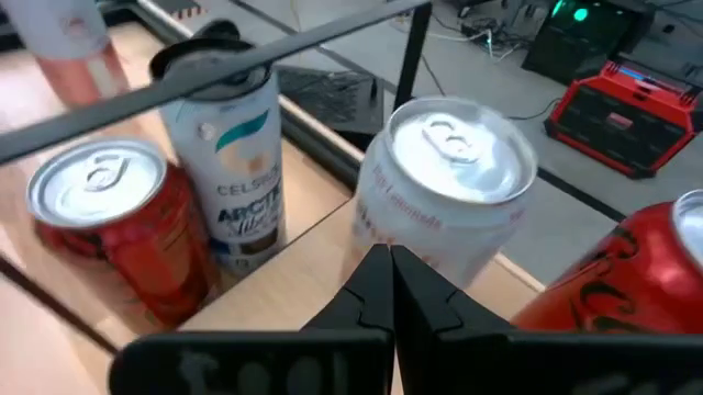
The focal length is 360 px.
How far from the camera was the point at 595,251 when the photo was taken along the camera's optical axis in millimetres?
143

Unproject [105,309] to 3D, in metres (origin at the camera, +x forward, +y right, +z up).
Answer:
(0.236, -0.167, -0.074)

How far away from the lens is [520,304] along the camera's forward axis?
0.743 feet

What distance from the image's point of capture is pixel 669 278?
11.0cm

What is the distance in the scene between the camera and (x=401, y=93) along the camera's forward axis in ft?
0.727

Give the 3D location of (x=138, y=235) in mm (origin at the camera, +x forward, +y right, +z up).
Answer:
(153, -94, -15)

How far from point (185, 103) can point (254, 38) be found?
2265 mm

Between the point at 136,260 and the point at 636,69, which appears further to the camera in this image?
the point at 636,69

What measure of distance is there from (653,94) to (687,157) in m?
0.649

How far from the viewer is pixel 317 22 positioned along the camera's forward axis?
7.752 feet

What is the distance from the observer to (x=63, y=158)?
0.161 m

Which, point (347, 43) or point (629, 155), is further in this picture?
point (347, 43)

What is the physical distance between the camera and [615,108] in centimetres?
154.8

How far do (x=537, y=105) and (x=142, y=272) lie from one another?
2216 millimetres

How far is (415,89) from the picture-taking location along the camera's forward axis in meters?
1.965

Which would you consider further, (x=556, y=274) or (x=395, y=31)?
(x=395, y=31)

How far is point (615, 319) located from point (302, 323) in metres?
0.147
